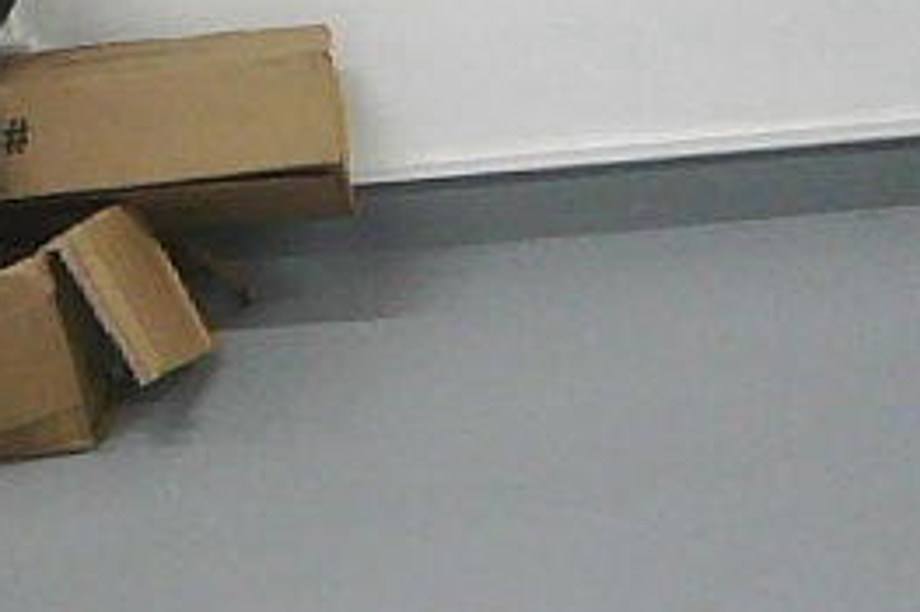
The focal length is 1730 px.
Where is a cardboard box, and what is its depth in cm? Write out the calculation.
Pixel: (208, 131)
Edges: (146, 44), (165, 228)
Span in the image = √((165 − 146)² + (228 − 44)²) = 185 px
Actual span ≈ 24.4 cm
Depth = focal length × actual span / span in the image = 1730 × 24.4 / 185 = 228.2 cm
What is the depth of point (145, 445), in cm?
210.7
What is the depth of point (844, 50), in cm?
236.6
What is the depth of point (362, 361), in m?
2.235
